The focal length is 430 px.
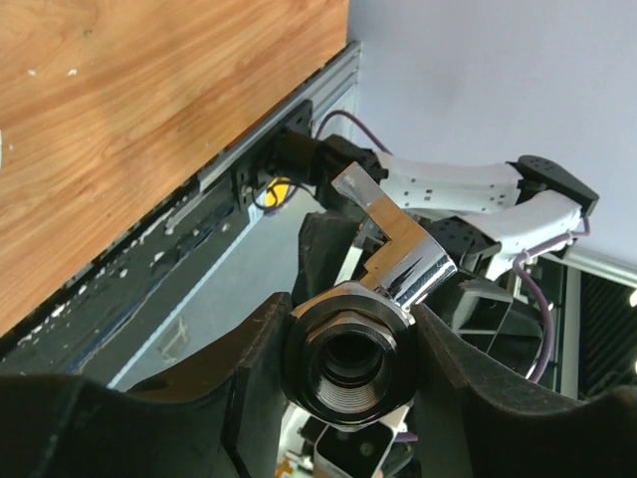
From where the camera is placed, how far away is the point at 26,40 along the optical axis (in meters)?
0.26

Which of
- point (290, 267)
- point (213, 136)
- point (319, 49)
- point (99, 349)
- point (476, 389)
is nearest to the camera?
point (476, 389)

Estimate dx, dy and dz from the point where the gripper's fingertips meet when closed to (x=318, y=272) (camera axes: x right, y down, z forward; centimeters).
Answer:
(-1.1, -0.2, 8.6)

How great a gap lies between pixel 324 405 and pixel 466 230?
316 mm

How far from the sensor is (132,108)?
0.34 m

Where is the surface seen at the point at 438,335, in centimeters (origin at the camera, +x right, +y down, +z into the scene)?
(2.8, 2.3, 9.9)

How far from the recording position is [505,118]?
2.363 ft

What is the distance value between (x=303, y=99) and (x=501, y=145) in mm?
379

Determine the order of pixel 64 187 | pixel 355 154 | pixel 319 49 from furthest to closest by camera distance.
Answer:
pixel 319 49 → pixel 355 154 → pixel 64 187

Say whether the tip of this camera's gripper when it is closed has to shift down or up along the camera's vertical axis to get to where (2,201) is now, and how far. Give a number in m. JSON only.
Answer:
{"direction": "up", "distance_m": 0.043}

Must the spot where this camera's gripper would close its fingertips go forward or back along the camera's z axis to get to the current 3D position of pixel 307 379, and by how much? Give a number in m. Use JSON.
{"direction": "back", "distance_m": 0.031}

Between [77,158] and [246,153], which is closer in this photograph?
[77,158]

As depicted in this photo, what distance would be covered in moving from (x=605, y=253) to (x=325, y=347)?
872mm

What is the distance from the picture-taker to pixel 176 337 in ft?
1.68

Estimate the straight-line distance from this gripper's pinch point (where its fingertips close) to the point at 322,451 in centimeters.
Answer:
17.3

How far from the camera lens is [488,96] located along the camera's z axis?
0.71 metres

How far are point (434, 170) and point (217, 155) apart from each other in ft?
0.85

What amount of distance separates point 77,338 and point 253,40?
330mm

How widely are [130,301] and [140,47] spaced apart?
225 millimetres

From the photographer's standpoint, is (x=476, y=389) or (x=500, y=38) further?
(x=500, y=38)

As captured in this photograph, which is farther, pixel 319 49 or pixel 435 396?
pixel 319 49

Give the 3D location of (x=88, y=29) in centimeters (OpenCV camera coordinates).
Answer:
(-14.7, -13.4, 28.6)

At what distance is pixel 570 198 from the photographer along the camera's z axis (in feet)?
1.62

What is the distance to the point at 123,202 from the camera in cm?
36.6

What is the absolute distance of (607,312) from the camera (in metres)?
3.79

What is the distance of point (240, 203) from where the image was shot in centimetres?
53.7

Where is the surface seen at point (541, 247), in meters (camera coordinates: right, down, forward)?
(0.251, 0.009, 0.461)
